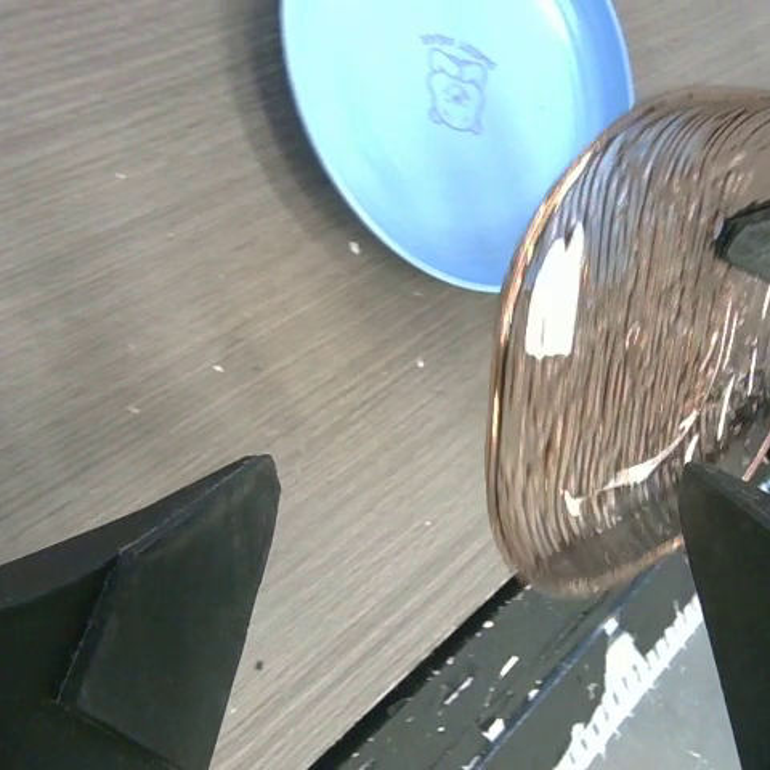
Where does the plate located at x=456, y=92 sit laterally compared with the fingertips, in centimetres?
1.1 centimetres left
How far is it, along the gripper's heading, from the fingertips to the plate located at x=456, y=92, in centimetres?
24.4 centimetres
